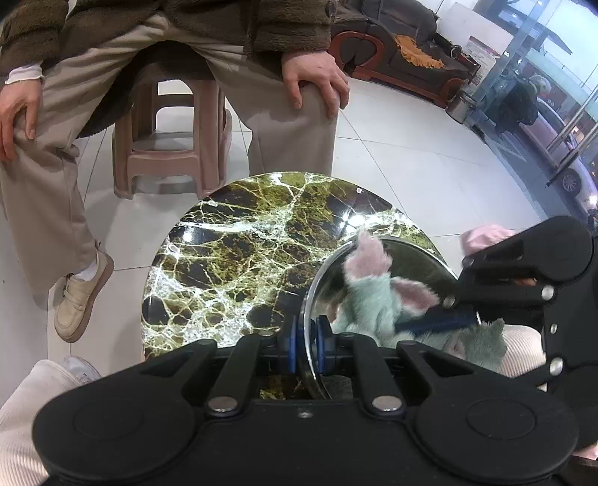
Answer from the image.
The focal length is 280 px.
Query: Depth estimate for pixel (219, 385), please. Use cm. No need to be exact. Number only.
Result: 7
Query: Which object lies further away from the lens, pixel (385, 131) or pixel (308, 237)?
Result: pixel (385, 131)
Query: Need depth of pixel (277, 356) from the camera. Use cm. No need to be exact. Number only.
Result: 10
